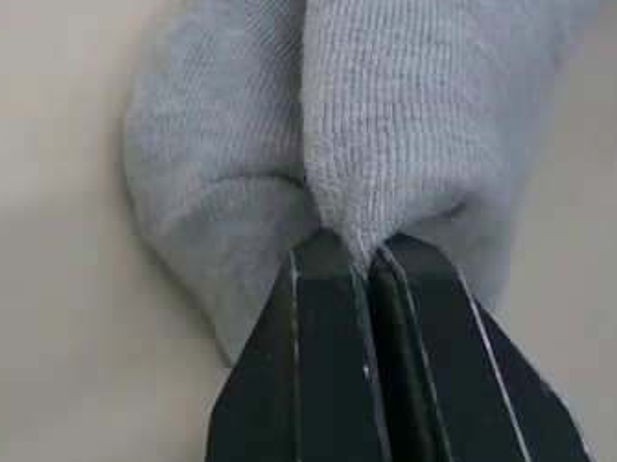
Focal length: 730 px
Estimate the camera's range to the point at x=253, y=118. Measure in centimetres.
11.9 centimetres

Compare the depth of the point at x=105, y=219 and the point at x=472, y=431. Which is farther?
The point at x=105, y=219

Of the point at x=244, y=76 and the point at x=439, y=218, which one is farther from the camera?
The point at x=244, y=76

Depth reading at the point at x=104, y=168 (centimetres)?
12.4 centimetres

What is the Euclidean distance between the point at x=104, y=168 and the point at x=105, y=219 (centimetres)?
0.9 centimetres

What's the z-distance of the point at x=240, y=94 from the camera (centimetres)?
12.1 centimetres

